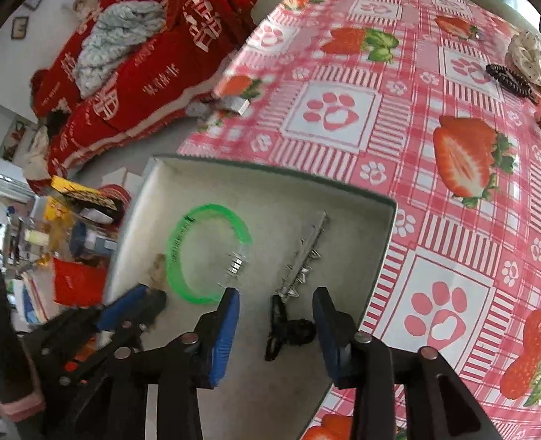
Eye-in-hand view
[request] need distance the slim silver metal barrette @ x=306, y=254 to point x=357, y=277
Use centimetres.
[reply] Approx. 3.5 cm
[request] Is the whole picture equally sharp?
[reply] No, it is a bit soft overall, and the gripper parts close to the camera look blurrier.
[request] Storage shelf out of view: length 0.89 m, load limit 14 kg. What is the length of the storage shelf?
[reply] 0.89 m
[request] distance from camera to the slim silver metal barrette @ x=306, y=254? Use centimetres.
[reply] Approx. 14.2 cm
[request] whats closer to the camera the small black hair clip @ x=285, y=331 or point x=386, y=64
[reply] The small black hair clip @ x=285, y=331
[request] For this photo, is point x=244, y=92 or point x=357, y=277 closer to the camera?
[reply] Point x=357, y=277
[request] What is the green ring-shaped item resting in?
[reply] A pale, shallow box or tray
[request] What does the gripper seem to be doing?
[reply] Picking up or sorting small hair accessories
